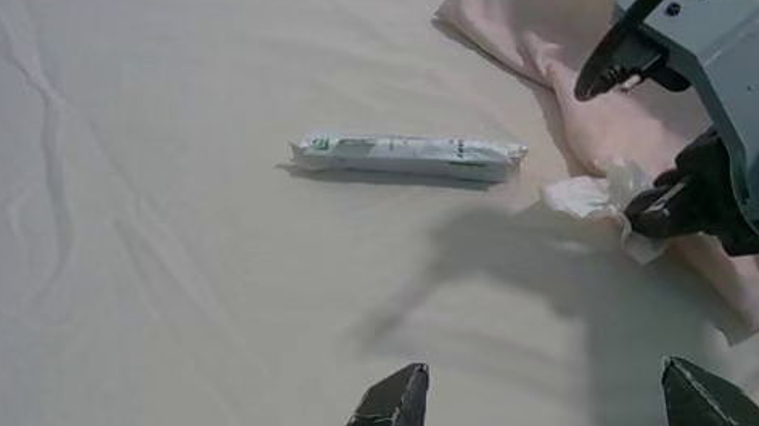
**What is the Euclidean distance between the wrapper and the tissue, in inches?**
4.5

**What is the maximum extent of the wrapper, in inches?**
5.6

**How wide is the wrapper, for grasping purposes, in inches?**
1.0

